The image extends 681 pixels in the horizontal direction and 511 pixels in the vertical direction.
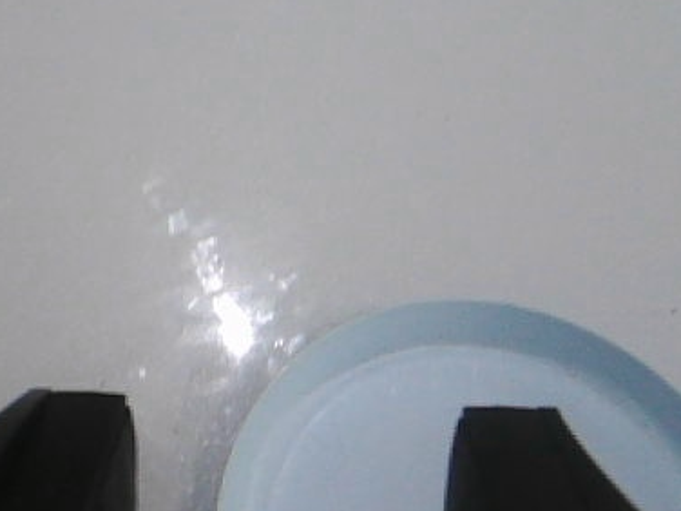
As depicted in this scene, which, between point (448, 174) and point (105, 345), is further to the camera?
point (448, 174)

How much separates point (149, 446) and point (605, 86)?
0.288 metres

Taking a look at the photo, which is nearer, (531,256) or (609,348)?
(609,348)

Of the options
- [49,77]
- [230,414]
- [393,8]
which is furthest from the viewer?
[393,8]

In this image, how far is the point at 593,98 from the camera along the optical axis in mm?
451

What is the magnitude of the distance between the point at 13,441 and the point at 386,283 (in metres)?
0.286

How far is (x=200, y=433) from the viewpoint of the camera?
333 mm

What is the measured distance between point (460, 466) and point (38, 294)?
0.289 metres

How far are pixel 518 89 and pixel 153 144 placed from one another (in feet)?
0.605

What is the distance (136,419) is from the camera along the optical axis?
0.334 m

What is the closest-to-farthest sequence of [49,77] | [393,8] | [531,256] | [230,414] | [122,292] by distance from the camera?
1. [230,414]
2. [122,292]
3. [531,256]
4. [49,77]
5. [393,8]

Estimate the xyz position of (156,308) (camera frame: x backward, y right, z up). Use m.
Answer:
(-0.363, -0.076, -0.022)

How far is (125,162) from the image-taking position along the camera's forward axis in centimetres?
40.8

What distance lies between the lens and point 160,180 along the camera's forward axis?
0.403 m

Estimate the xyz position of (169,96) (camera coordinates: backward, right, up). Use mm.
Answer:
(-434, -84, 78)

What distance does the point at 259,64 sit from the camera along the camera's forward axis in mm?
451

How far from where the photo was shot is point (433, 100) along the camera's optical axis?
1.458ft

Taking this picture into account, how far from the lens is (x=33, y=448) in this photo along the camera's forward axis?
0.332ft

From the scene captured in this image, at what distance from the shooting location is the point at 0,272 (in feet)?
1.207

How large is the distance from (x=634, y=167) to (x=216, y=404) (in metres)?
0.227

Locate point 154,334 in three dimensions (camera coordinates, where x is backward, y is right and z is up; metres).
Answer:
(-0.356, -0.075, -0.032)

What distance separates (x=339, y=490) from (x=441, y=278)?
0.105 metres

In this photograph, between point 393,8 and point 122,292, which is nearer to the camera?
point 122,292
